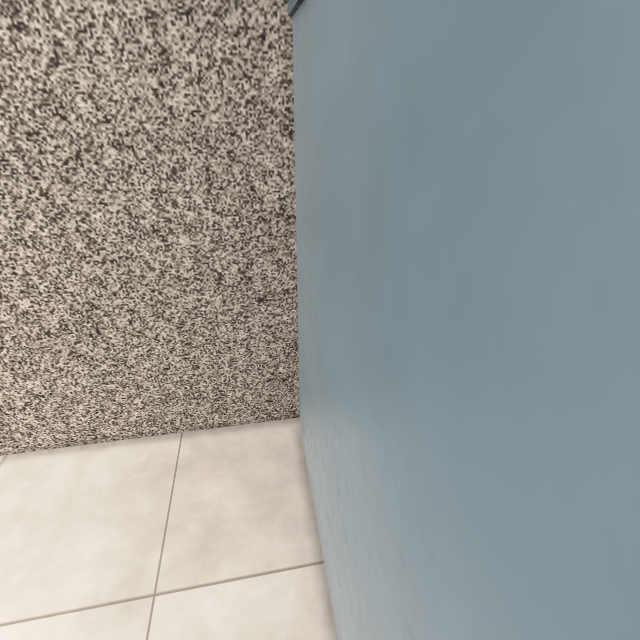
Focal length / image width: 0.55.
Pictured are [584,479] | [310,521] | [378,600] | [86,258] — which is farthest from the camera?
[310,521]

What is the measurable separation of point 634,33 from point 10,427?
167.3 centimetres

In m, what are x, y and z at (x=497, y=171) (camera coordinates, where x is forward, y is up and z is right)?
(0.178, 0.073, 0.087)

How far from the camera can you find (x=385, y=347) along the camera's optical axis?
1.184 feet

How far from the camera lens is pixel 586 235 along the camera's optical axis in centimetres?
13.3

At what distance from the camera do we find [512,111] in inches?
6.48

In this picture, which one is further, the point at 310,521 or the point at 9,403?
the point at 9,403

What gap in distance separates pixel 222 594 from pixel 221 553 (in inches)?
4.03

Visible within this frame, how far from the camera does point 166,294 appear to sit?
42.71 inches

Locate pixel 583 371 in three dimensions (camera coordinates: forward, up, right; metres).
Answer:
(0.139, -0.020, 0.101)

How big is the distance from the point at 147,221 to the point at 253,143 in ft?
1.144

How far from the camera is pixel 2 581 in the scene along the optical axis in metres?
0.964

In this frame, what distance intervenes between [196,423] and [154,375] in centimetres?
27.1

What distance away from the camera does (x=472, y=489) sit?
0.736 ft

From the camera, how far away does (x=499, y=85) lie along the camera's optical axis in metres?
0.171

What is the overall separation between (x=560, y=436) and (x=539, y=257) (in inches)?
3.01

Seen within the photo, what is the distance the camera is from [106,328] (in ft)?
3.634

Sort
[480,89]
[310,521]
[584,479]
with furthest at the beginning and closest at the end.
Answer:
[310,521] > [480,89] > [584,479]

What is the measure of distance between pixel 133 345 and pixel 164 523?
0.553 metres

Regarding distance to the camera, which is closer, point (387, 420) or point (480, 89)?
point (480, 89)

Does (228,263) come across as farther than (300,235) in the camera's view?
Yes

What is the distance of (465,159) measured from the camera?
7.99 inches

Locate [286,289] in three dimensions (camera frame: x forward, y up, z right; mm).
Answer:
(1149, 97, -106)
